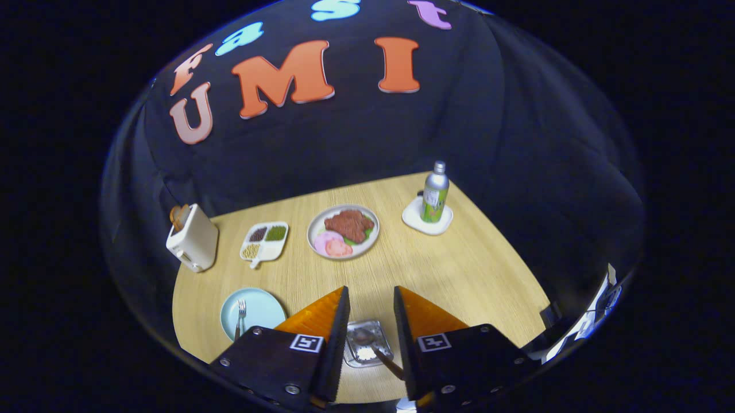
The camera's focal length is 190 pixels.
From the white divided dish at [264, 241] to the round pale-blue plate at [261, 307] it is 255 mm.
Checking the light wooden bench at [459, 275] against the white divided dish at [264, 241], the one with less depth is the light wooden bench.
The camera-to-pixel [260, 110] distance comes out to 468 mm.
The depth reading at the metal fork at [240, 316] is 315 mm.
